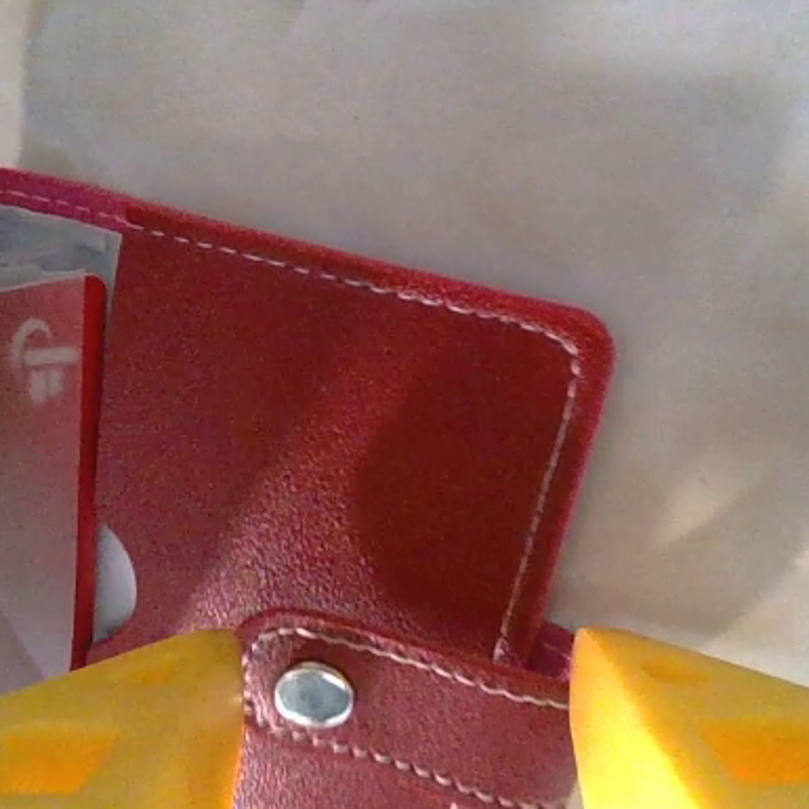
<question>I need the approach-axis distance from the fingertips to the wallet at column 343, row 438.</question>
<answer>approximately 0.018 meters</answer>
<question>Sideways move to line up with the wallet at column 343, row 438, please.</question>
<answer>0.008 meters to the left</answer>
